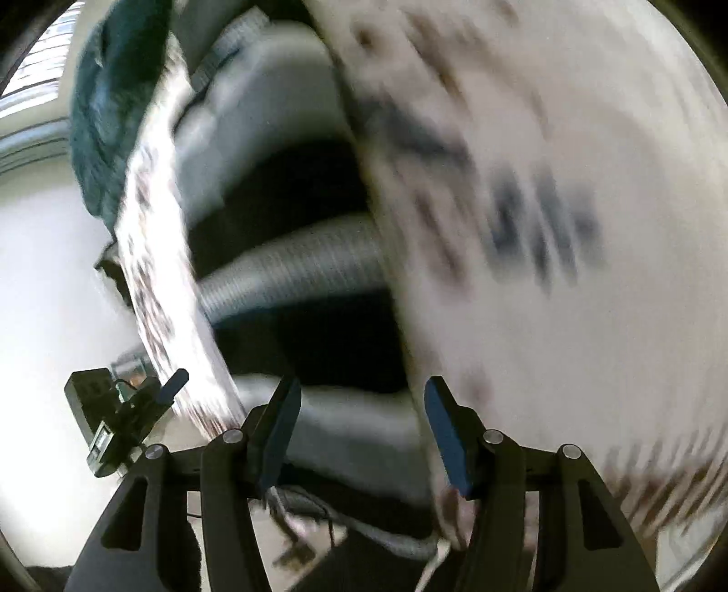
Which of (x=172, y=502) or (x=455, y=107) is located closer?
(x=172, y=502)

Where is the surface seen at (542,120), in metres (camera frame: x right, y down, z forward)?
(0.072, -0.074, 0.073)

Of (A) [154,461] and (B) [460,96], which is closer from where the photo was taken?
(A) [154,461]

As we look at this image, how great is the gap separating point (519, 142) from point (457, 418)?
10.5 cm

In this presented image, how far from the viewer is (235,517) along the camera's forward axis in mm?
44

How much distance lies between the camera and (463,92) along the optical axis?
86mm

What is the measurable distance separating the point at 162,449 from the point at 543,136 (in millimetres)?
171

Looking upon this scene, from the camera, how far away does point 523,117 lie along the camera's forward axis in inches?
3.01

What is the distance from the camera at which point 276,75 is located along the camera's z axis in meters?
0.130

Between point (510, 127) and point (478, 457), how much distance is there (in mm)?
117

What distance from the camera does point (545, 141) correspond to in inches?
2.96

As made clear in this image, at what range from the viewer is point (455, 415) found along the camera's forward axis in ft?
0.267

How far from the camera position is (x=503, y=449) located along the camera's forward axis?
0.203 feet

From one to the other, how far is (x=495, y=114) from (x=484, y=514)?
13.2 centimetres

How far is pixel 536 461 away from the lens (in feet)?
0.197

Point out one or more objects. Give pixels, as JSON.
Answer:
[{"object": "teal blanket", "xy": [105, 113]}]

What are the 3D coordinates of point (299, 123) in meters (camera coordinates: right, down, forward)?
(-0.035, -0.109, 0.134)

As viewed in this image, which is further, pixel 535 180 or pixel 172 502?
pixel 535 180
